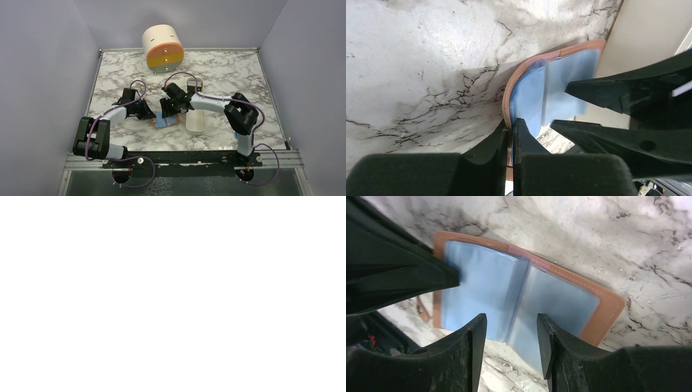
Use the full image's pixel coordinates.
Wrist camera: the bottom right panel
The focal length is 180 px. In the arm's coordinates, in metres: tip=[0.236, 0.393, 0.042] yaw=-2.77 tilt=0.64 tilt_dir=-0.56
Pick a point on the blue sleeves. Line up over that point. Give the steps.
Blue sleeves: at (526, 294)
Where the gripper would land: (521, 307)
Offset right in the image ≈ 0.005 m
Offset up in the image ≈ 0.014 m
Image right, in the arm's axes = (cos(yaw), sin(yaw)) = (cos(-2.77), sin(-2.77)) = (-0.932, -0.363)
Image up, in the arm's axes = (-sin(yaw), cos(yaw)) = (0.363, -0.932)
Move = offset right · image right + offset up · image up = 0.005 · (-0.932, -0.363) + 0.014 · (0.363, -0.932) = (0.000, -0.015) m
New position = tip + move = (0.236, 0.393) + (0.000, -0.015) = (0.236, 0.378) m
Distance to move = √(0.000² + (-0.015)²) = 0.015 m
Lined up before moving (within 0.02 m)? 0.015 < 0.02, so yes
